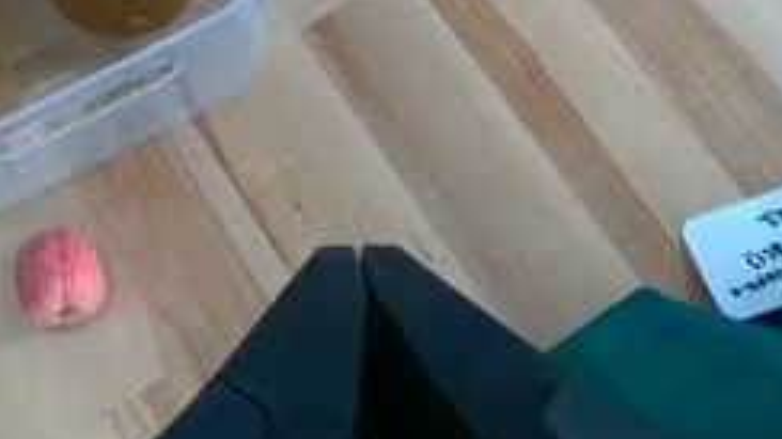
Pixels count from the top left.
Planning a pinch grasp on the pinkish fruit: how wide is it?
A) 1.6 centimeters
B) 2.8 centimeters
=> B
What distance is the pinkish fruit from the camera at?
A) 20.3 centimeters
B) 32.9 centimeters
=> B
